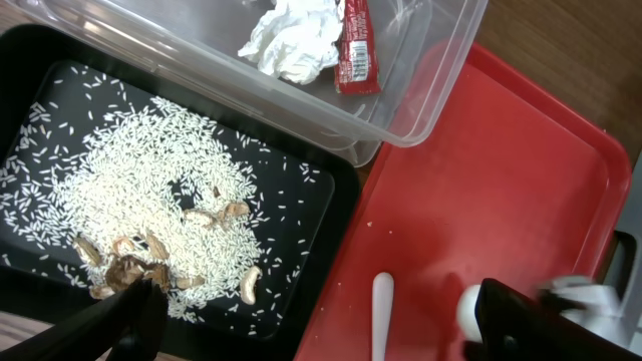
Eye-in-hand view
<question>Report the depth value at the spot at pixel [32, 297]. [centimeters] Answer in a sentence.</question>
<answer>From the lens, the spot at pixel [32, 297] is about 23.7cm away.</answer>
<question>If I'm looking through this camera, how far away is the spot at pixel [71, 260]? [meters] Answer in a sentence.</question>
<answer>The depth of the spot at pixel [71, 260] is 0.252m.</answer>
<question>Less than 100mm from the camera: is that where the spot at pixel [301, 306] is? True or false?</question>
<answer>False</answer>
